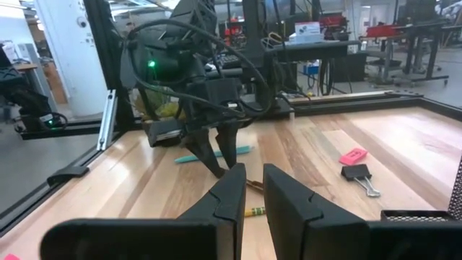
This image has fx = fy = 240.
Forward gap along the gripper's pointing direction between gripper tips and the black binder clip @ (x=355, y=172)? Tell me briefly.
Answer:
I'd say 18.0 cm.
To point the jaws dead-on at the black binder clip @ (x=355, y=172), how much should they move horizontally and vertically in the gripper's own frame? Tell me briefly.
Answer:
15.5 cm right and 10.8 cm down, roughly.
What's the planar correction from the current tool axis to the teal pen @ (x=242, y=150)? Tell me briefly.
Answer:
Go 0.8 cm right and 12.7 cm down.
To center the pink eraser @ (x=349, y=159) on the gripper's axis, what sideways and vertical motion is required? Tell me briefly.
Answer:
Shift 16.8 cm right and 11.0 cm down.
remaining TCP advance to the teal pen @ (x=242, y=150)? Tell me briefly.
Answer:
Still 29.2 cm.
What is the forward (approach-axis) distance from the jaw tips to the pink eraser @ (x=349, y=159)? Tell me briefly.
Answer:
22.5 cm more.
